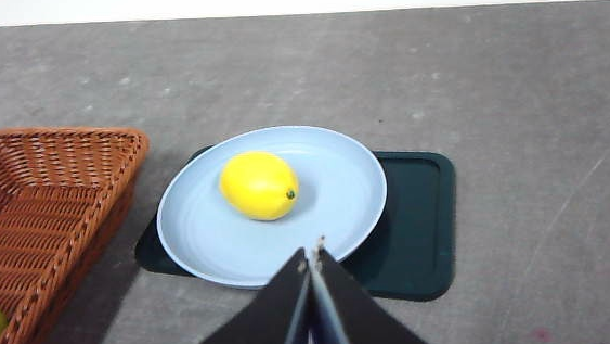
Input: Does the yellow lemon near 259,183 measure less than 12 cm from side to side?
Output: yes
